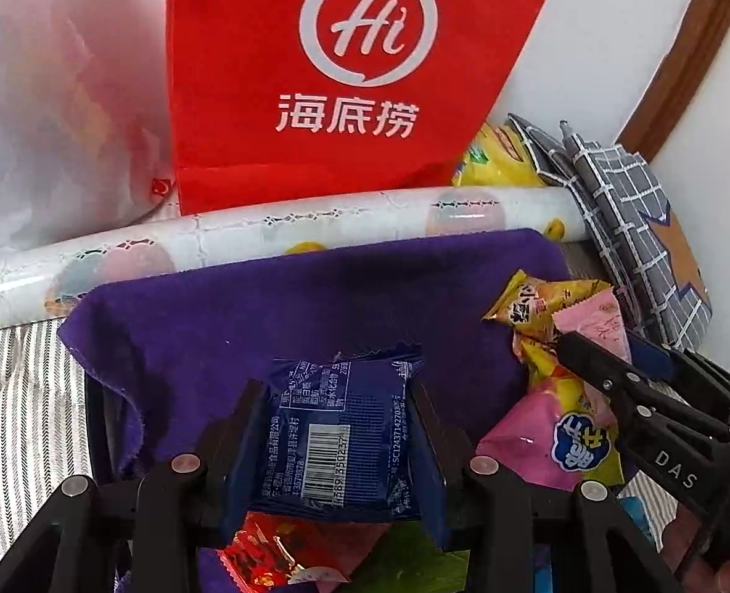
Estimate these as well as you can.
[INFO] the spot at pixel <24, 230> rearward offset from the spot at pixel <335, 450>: 49 mm.
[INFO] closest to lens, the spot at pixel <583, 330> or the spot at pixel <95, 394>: The spot at pixel <95, 394>.
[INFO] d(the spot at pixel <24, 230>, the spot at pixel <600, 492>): 273 mm.
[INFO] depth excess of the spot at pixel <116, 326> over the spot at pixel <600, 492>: 105 mm.
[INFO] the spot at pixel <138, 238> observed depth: 179 mm.
